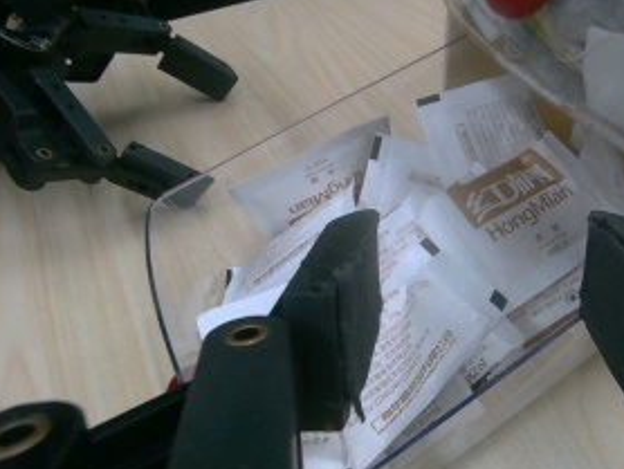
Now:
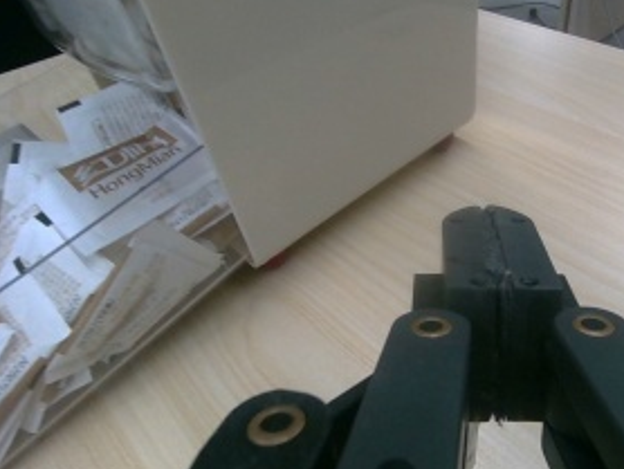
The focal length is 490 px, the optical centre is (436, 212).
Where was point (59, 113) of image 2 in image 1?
[417, 106]
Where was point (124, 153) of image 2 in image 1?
[513, 184]
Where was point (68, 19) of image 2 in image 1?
[605, 72]
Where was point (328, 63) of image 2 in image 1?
out of view
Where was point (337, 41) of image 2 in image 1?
out of view
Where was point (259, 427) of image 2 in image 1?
on the gripper
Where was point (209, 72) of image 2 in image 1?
out of view
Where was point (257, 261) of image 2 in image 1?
hidden
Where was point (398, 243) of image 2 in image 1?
out of view
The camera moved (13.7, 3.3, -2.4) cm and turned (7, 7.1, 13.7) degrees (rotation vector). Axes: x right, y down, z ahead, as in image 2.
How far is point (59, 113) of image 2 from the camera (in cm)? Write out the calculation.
Match in image 1: (417, 106)
Lens distortion: small
Corrected for the turn = (417, 106) rotated by (-7, -7.1, -13.7) degrees = (339, 180)
Disparity in x = 339 - 59 = 280 px
Pixels from centre = 339 - 436 = -97 px
Depth = (focal length · move right - pixels from centre · move ahead) / disparity = (490 · 13.7 - (-97) · (-2.4)) / 280 = (6713 - 232.8) / 280 = 6480.2 / 280 = 23.1 cm
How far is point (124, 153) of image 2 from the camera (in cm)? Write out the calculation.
Match in image 1: (513, 184)
Lens distortion: small
Corrected for the turn = (513, 184) rotated by (-7, -7.1, -13.7) degrees = (451, 233)
Disparity in x = 451 - 124 = 327 px
Pixels from centre = 451 - 436 = 15 px
Depth = (focal length · move right - pixels from centre · move ahead) / disparity = (490 · 13.7 - 15 · (-2.4)) / 327 = (6713 - (-36)) / 327 = 6749 / 327 = 20.6 cm
